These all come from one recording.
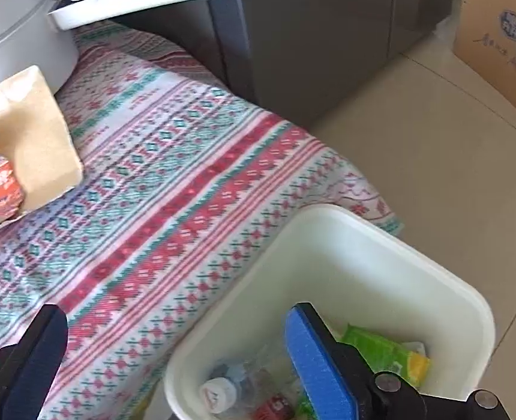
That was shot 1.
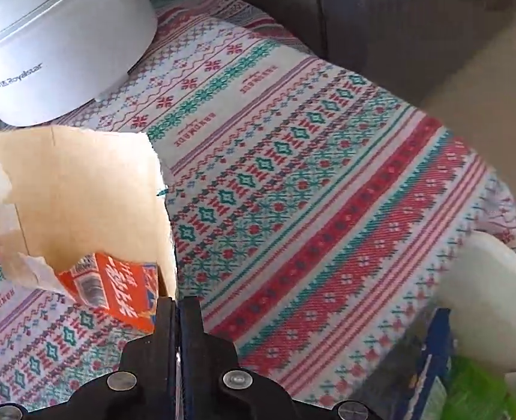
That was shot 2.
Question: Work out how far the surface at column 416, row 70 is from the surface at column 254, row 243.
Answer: About 45.2 cm, straight-line.

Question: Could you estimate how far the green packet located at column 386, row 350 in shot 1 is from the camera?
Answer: It's about 38.7 cm away.

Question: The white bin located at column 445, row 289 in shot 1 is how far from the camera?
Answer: Depth: 29.5 cm.

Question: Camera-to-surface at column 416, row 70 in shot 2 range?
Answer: The surface at column 416, row 70 in shot 2 sits about 51.5 cm away.

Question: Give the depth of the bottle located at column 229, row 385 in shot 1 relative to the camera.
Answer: Roughly 30.7 cm.

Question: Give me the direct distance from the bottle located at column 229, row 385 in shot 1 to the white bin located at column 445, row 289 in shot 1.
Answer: Roughly 21.1 cm in a straight line.

